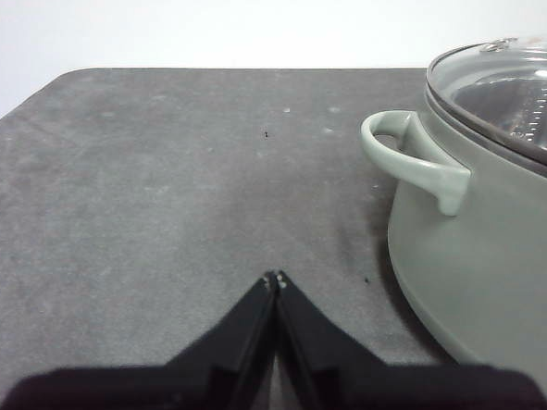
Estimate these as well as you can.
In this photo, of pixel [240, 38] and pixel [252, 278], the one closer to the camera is pixel [252, 278].
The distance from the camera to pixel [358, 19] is 0.716 metres.
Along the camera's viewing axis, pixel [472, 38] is 0.734 metres out.
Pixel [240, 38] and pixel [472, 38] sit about 0.405 metres from each other.
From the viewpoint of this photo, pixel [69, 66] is 0.747 metres away.
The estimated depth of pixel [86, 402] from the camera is 0.052 metres.
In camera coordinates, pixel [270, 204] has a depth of 0.384 metres.
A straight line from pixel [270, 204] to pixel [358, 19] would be 0.480 metres long.
